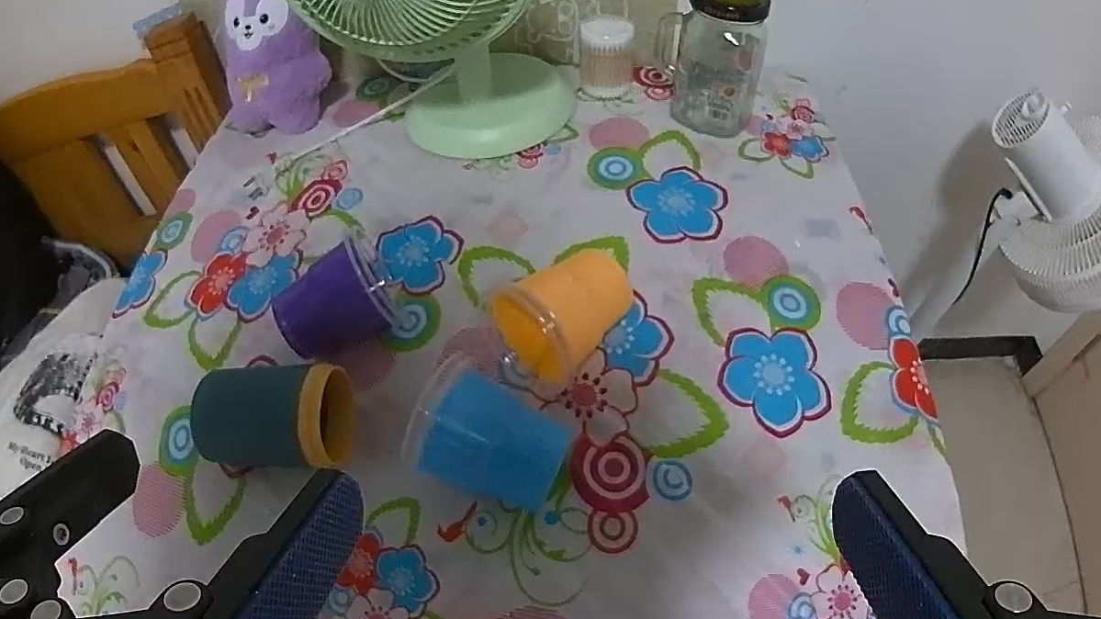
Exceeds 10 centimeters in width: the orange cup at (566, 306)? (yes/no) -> no
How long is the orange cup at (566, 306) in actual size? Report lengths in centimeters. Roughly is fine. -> 9 centimeters.
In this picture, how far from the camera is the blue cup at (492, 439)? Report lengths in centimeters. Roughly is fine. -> The depth is 29 centimeters.
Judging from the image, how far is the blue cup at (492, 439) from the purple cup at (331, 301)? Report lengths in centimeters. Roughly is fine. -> ~15 centimeters
